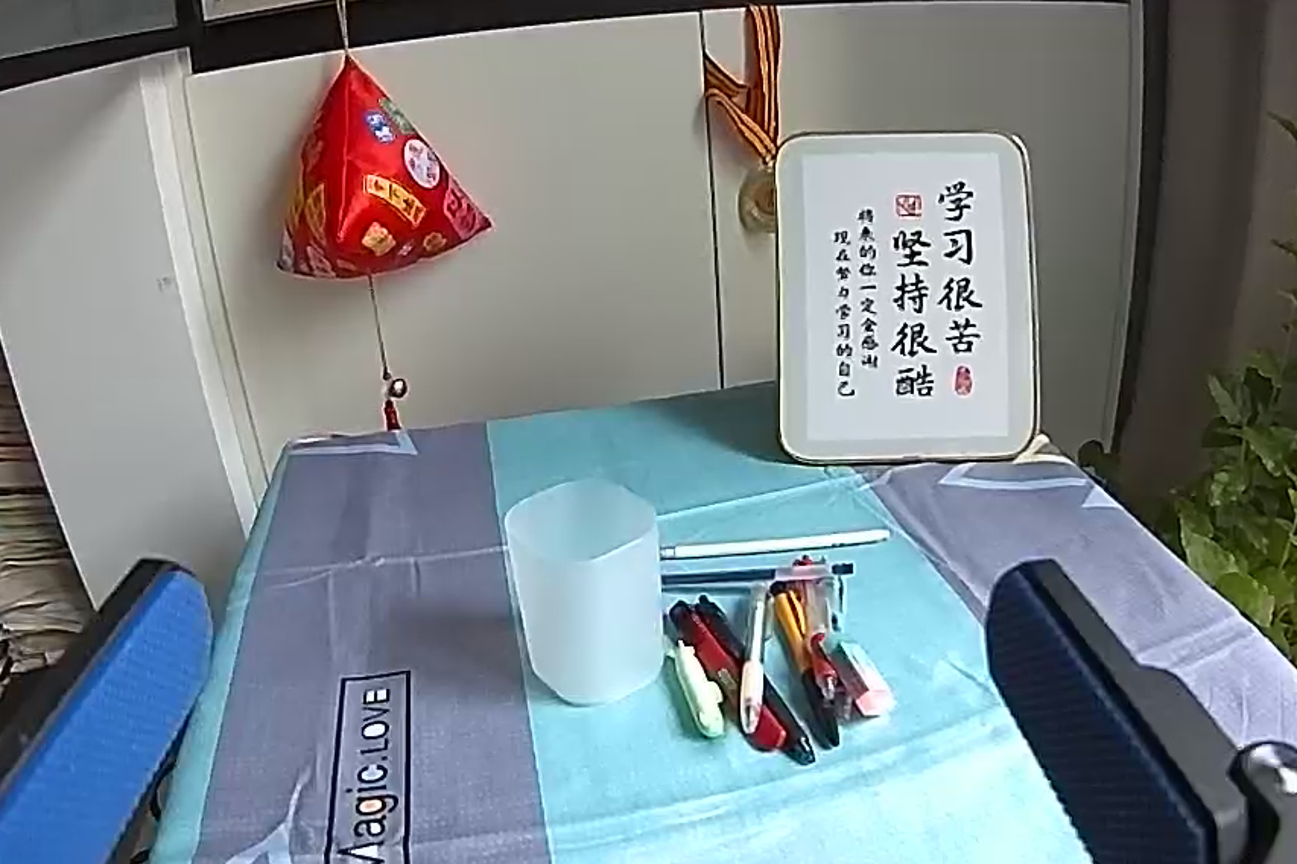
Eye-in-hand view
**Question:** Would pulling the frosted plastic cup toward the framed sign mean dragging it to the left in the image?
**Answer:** No

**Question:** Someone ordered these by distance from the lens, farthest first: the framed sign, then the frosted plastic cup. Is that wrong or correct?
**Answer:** Correct

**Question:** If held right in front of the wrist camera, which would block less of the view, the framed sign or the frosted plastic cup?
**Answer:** The frosted plastic cup

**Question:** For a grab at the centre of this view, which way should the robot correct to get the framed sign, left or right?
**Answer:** Right

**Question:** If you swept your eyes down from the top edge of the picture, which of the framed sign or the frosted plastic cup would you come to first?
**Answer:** The framed sign

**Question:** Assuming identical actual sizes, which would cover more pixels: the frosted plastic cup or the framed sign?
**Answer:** The frosted plastic cup

